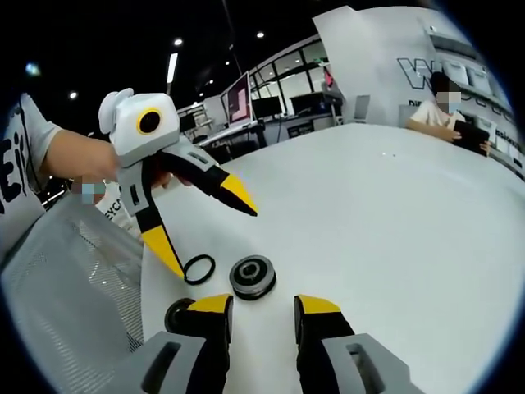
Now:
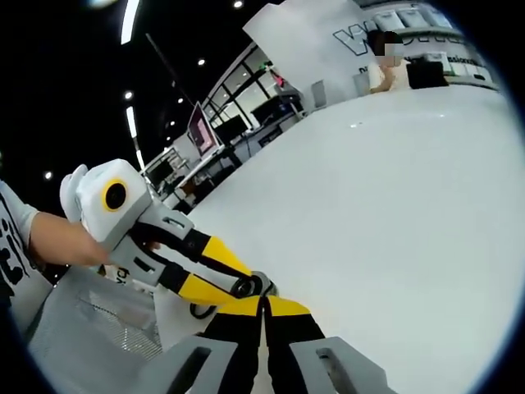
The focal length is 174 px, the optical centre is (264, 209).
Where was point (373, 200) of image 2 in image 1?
[385, 233]
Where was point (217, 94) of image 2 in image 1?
[264, 70]
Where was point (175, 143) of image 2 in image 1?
[206, 101]
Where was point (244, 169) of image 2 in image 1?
[269, 151]
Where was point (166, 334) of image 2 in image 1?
[148, 289]
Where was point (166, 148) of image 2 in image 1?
[195, 103]
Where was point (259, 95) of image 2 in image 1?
[304, 85]
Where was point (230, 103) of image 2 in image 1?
[272, 82]
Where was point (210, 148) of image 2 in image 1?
[242, 119]
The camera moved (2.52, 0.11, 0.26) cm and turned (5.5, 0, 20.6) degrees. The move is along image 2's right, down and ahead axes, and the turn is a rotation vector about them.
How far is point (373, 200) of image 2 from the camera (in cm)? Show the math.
In image 1: (385, 233)
Lens distortion: too large to triangulate
Estimated depth ≈ 15.8 cm
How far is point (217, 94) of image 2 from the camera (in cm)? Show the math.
In image 1: (264, 70)
Lens distortion: too large to triangulate
Estimated depth ≈ 323.3 cm
